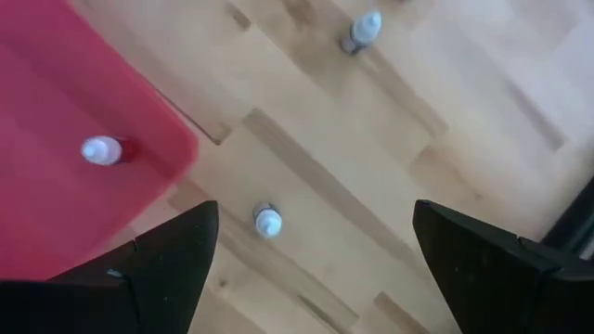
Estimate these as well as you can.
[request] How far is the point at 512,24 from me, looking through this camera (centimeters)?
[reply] I'd say 27.3 centimeters.
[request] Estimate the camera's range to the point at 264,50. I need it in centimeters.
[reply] 23.6 centimeters.
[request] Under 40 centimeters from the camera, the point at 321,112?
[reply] Yes.
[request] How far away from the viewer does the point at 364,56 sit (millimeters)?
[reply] Estimated at 251 millimeters.
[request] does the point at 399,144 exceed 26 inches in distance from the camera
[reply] No.
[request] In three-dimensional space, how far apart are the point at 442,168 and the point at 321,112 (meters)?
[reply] About 0.121 meters, straight-line.
